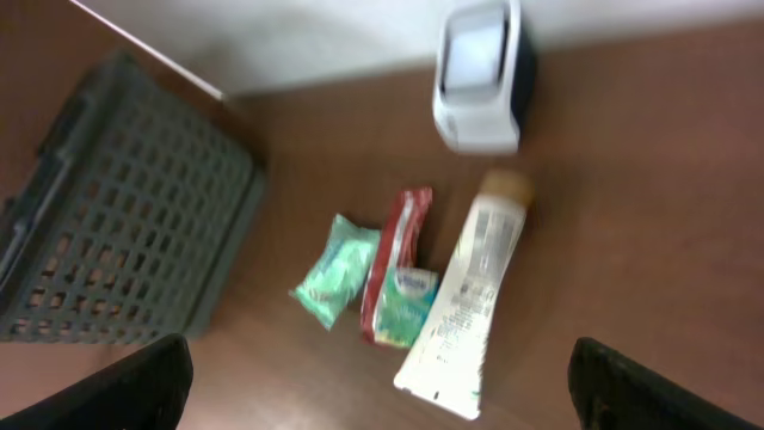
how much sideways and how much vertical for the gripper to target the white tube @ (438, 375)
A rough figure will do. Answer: right 2 inches and down 8 inches
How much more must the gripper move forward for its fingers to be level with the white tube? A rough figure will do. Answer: 7 inches
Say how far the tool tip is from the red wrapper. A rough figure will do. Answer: 13 inches
